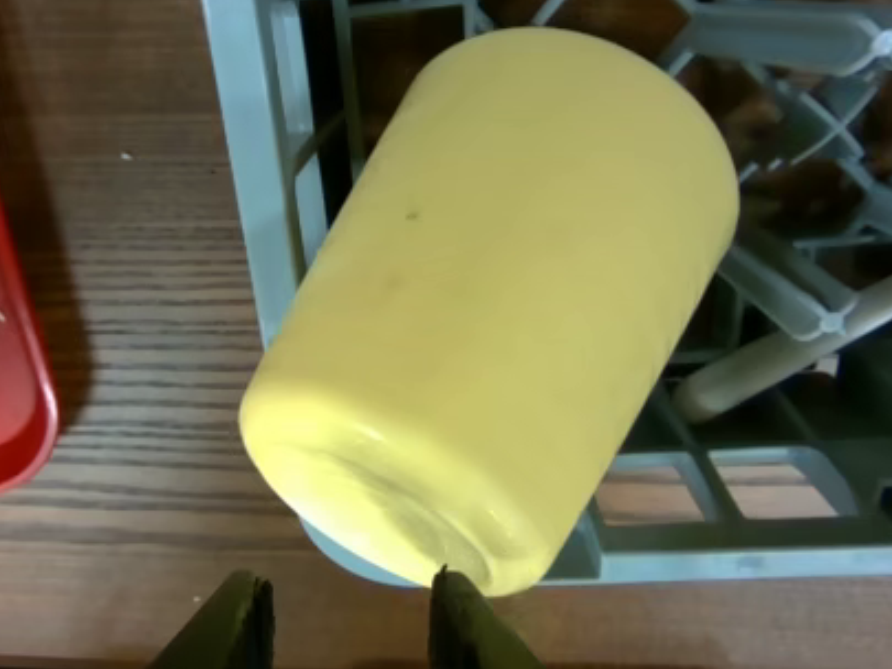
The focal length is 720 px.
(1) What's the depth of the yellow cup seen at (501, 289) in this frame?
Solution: Depth: 107 millimetres.
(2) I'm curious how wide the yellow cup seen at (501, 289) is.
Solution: Something like 61 millimetres.
